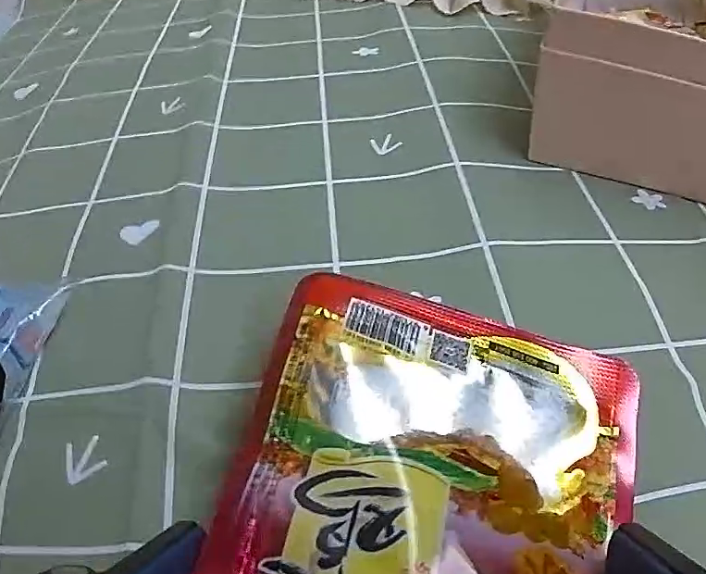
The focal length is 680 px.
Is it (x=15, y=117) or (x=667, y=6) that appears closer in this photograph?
(x=15, y=117)

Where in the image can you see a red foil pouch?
(423, 523)

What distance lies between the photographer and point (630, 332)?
19.8cm

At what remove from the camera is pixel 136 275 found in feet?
0.75

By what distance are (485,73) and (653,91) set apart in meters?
0.11

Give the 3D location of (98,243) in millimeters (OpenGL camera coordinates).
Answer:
(-94, 17, -243)

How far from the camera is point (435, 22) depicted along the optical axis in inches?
15.21

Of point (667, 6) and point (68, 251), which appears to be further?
point (667, 6)

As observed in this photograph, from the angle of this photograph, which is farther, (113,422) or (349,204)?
(349,204)

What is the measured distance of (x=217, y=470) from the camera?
6.69 inches

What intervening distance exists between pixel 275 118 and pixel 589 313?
0.17 m

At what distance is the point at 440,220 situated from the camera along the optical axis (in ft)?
0.80

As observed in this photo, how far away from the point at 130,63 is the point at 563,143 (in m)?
0.25

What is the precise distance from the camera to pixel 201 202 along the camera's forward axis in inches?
10.18

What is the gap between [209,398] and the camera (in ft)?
0.61

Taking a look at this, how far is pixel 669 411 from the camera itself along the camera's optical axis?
0.17 metres

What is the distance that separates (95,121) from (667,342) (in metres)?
0.27

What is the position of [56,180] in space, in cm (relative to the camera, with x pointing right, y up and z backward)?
(-12.9, 4.9, -27.9)
